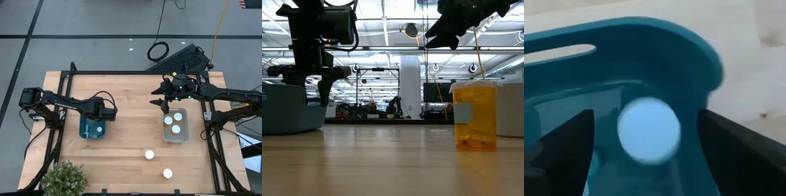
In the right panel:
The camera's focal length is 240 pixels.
Say whether the white-capped medicine bottle at (647,128) is less than 0.02 metres from the pincer tips. Yes or no?
yes
